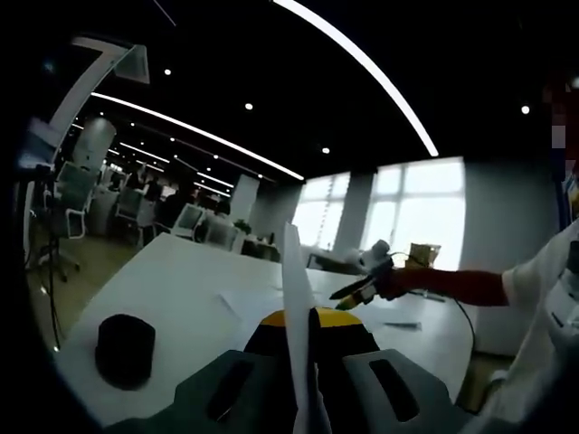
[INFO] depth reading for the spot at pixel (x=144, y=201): 2.69 meters
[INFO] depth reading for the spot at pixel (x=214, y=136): 3.49 meters
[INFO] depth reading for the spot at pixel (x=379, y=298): 0.80 meters
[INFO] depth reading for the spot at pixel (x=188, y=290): 0.32 meters
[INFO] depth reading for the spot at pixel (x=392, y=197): 3.07 meters
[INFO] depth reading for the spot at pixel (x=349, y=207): 3.74 meters
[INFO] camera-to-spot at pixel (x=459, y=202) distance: 2.06 meters
